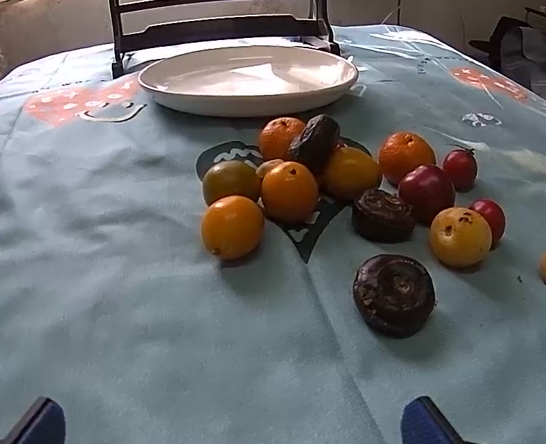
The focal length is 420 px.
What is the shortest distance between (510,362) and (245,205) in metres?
0.169

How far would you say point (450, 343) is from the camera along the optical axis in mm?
191

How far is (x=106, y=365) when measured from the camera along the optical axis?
176 millimetres

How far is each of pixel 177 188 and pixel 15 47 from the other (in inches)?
45.88

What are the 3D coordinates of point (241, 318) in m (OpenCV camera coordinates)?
(-0.016, 0.048, 0.204)

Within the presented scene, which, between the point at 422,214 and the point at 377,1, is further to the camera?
the point at 377,1

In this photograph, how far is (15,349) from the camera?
0.179 m

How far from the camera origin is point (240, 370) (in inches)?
7.01

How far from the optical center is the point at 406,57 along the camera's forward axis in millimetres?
636

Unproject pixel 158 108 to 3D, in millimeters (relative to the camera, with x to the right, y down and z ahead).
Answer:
(-125, -130, 445)

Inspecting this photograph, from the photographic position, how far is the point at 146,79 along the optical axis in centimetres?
46.0

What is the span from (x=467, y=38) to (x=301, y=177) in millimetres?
1474

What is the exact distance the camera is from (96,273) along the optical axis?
0.229 metres

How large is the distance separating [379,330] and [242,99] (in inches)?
9.80

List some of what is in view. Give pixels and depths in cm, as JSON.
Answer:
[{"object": "blue tablecloth", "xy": [97, 367], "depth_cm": 17.5}]

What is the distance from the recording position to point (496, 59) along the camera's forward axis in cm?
116.1

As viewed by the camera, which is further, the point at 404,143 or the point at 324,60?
the point at 324,60

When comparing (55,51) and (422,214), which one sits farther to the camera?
(55,51)
